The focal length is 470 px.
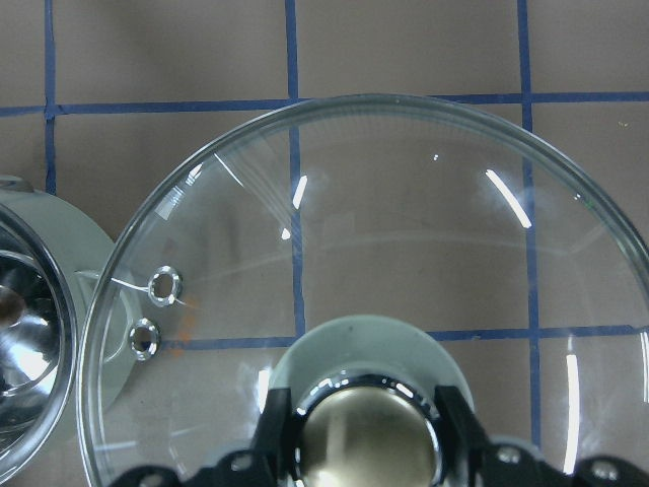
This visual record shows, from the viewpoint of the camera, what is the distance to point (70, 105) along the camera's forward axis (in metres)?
0.462

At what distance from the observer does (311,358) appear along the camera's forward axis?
0.157 metres

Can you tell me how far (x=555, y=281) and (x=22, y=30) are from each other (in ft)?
1.922

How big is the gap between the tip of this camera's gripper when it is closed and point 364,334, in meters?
0.028

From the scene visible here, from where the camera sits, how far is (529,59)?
0.470 meters

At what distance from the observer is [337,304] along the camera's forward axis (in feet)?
1.524

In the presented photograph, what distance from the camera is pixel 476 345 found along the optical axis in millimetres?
468

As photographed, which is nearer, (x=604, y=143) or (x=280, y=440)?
(x=280, y=440)

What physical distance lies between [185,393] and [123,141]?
0.252 metres

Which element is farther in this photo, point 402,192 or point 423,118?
point 402,192

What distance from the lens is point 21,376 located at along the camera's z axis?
1.374 feet

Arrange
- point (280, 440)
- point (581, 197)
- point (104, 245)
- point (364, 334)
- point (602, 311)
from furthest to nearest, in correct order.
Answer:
1. point (602, 311)
2. point (104, 245)
3. point (581, 197)
4. point (364, 334)
5. point (280, 440)

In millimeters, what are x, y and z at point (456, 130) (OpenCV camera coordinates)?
(55, -48, 204)

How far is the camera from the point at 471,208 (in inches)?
18.20

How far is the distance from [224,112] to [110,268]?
0.295m

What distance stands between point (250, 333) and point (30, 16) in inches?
15.03

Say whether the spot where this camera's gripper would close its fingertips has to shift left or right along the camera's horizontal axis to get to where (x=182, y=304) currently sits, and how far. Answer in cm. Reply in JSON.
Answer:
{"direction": "left", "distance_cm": 8.8}

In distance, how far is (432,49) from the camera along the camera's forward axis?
469 millimetres

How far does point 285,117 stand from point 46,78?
0.379 meters

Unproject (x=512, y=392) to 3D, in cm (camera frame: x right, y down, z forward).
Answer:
(18.2, 15.2, 46.9)

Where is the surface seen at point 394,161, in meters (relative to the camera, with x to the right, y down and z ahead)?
(0.059, -0.072, 0.428)

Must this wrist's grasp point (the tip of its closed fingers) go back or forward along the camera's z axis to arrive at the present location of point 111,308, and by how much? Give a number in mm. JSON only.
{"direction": "forward", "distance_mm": 50}

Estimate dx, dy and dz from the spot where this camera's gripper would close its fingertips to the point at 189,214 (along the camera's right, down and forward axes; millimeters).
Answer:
(-78, -72, 63)

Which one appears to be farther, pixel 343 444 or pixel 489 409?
pixel 489 409

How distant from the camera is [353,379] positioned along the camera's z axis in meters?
0.137

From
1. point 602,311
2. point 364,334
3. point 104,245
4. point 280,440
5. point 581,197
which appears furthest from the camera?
point 602,311

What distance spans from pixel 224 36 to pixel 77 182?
8.06 inches
